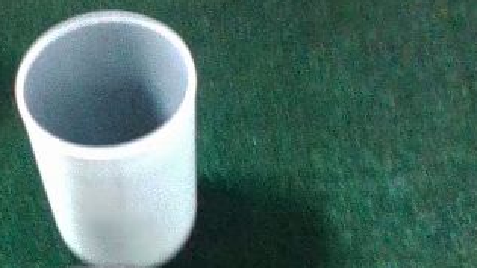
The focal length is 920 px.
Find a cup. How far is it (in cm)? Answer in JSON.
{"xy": [106, 82], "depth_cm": 41.2}
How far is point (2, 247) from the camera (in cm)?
44.7
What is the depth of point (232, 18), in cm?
52.5
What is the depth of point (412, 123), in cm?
48.0
